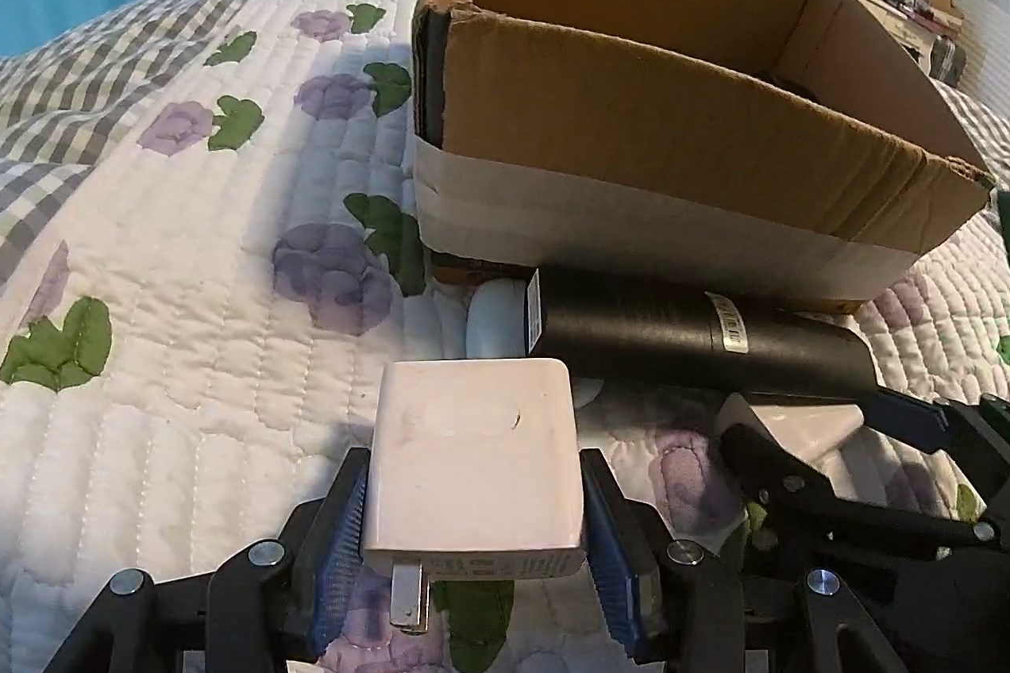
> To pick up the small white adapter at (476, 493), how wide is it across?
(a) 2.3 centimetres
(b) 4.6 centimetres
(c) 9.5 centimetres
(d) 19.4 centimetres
(b) 4.6 centimetres
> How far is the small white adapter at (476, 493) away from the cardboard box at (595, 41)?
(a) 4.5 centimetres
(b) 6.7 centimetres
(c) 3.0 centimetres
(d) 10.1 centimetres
(d) 10.1 centimetres
